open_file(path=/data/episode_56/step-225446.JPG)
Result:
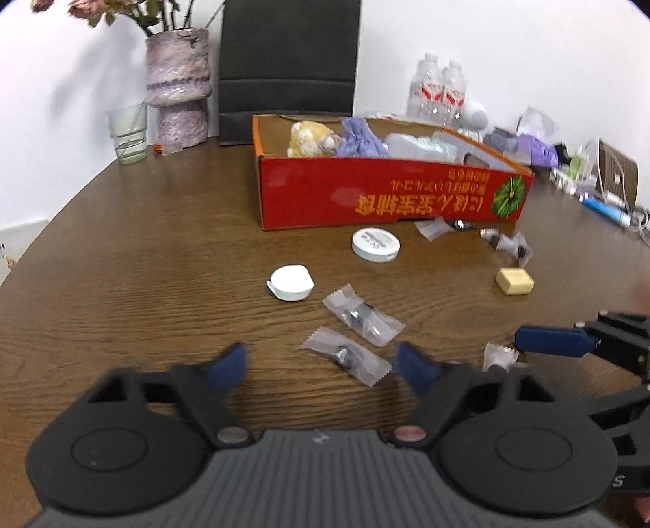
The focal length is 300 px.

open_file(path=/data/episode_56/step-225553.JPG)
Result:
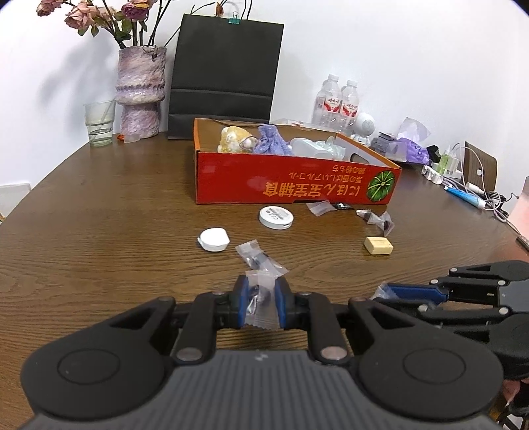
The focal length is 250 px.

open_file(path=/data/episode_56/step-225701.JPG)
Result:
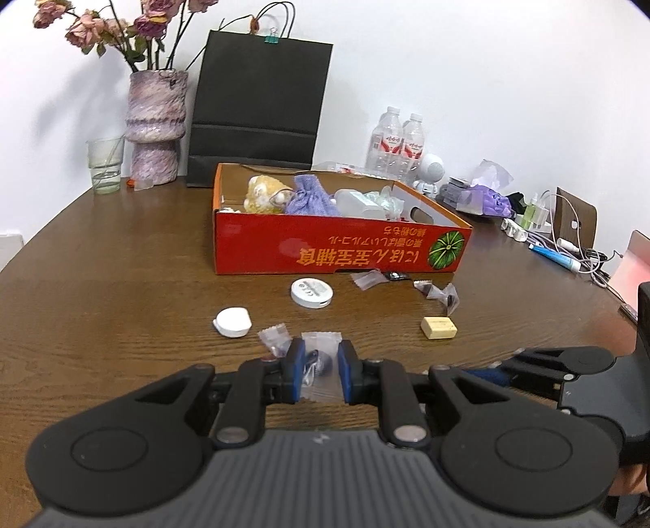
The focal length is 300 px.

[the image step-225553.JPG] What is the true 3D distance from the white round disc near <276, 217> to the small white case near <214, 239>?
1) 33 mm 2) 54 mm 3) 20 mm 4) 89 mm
4) 89 mm

